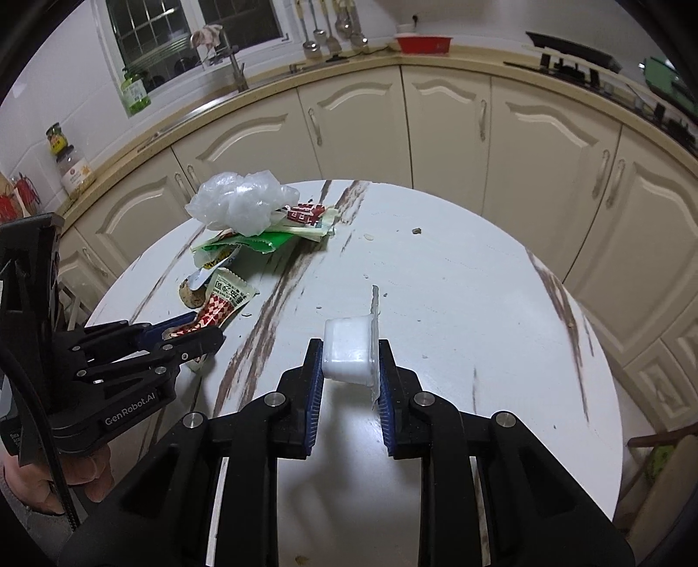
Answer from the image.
larger camera distance the small white plastic cup at pixel (349, 349) or the table at pixel (480, 327): the table
larger camera distance pixel (224, 381) or pixel (276, 117): pixel (276, 117)
larger camera distance pixel (353, 116) or pixel (508, 90): pixel (353, 116)
